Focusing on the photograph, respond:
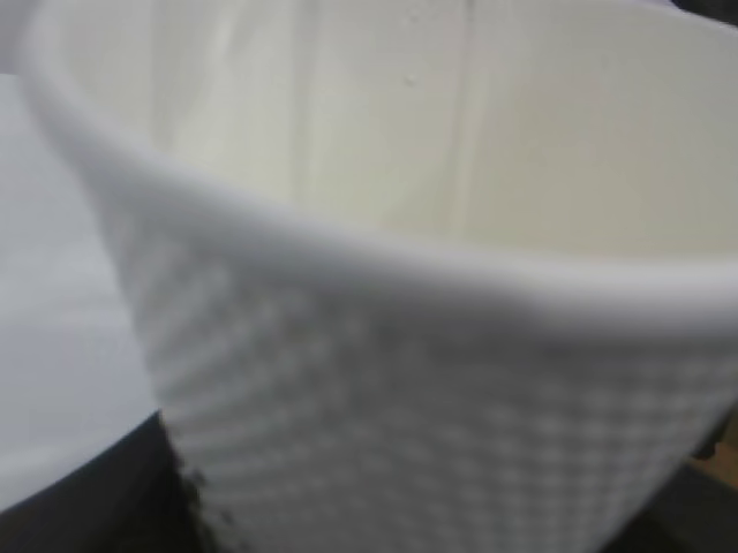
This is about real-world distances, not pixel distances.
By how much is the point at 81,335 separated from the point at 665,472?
0.758 feet

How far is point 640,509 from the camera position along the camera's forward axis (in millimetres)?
69

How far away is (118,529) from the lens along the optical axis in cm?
6.5

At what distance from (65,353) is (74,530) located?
0.192 metres

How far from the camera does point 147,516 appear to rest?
7.1cm

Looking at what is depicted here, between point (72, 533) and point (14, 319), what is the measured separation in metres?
0.211

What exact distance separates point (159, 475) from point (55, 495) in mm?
13

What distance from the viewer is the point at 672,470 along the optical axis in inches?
3.47

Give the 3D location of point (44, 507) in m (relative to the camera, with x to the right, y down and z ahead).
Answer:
(-0.040, 0.030, 0.070)

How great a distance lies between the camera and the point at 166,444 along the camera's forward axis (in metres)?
0.086

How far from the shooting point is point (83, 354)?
235 mm

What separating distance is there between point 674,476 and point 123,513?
2.81 inches

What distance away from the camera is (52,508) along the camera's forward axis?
70 mm

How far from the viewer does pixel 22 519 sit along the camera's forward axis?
0.220ft

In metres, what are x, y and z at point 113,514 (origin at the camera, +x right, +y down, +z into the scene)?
(-0.031, 0.030, 0.068)

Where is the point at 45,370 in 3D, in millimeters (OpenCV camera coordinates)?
(-128, 43, 224)

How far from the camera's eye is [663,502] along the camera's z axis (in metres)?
0.070
